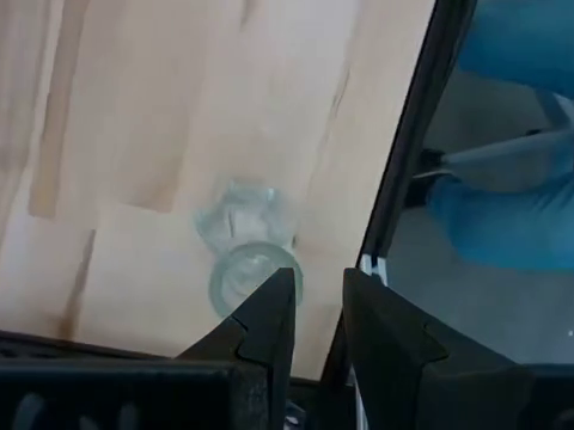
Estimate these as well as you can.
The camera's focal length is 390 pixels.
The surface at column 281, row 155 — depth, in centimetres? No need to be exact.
27 centimeters
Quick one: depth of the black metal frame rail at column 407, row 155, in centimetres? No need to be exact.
29 centimeters
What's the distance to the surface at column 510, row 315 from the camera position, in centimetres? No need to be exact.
123 centimeters
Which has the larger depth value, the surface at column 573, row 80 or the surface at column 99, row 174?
the surface at column 573, row 80
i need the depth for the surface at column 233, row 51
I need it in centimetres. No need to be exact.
26 centimeters
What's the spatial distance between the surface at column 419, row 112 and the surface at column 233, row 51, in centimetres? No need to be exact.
14 centimeters
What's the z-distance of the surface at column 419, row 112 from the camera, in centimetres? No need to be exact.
29 centimeters
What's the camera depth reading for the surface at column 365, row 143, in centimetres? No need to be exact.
28 centimeters
